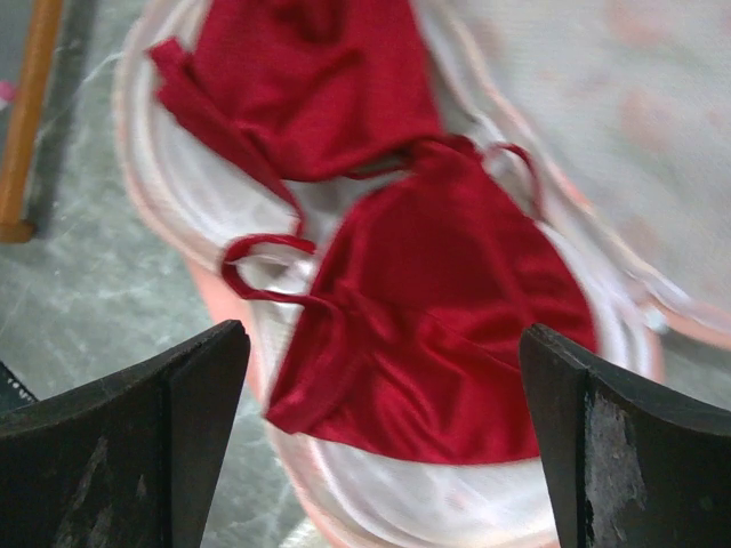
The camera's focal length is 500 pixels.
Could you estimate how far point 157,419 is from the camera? 98mm.
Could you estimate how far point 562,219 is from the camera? 223mm.
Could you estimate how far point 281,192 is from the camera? 237mm.
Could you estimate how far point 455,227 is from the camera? 200mm.
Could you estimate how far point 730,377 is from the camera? 200mm.
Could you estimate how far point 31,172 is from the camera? 343mm.
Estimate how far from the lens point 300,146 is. Roughly 221mm.
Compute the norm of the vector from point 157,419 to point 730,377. They're about 222mm apart.
